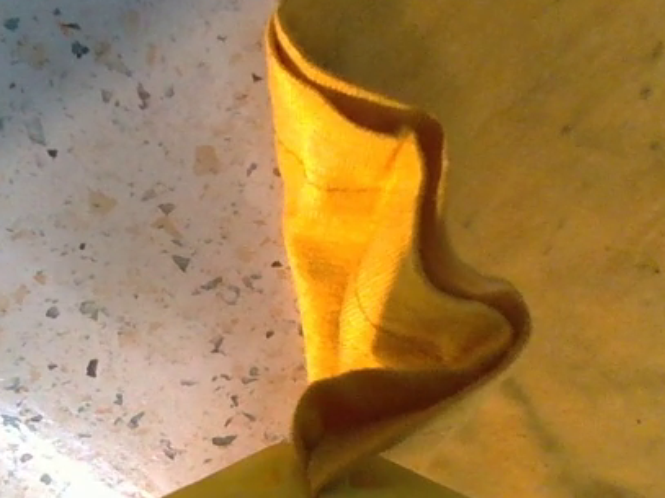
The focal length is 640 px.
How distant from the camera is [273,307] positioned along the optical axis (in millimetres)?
112

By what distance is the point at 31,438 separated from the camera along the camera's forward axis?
10.4 centimetres

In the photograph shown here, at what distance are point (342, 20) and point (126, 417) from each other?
7.5 cm

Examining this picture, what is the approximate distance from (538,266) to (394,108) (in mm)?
50

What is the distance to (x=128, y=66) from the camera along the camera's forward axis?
9.1 centimetres

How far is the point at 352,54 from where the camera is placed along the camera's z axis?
3.89 inches

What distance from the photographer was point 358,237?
102 millimetres

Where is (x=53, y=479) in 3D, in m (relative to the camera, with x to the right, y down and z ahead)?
(-0.049, 0.040, 0.108)

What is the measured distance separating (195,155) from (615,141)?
0.079 m

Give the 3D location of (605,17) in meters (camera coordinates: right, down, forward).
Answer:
(0.048, -0.041, 0.113)

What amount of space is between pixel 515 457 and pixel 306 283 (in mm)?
69

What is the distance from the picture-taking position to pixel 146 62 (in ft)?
0.300

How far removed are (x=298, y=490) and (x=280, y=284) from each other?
0.042 m

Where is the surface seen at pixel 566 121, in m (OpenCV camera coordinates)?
(0.042, -0.023, 0.117)

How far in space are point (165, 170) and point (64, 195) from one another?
0.015 metres

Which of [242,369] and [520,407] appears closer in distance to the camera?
[242,369]

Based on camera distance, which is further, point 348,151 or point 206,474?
point 206,474

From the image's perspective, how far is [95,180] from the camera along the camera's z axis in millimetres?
94

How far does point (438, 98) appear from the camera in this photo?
10.7 centimetres

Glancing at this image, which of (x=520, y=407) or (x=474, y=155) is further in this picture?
(x=520, y=407)

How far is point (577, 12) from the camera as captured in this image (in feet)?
0.362
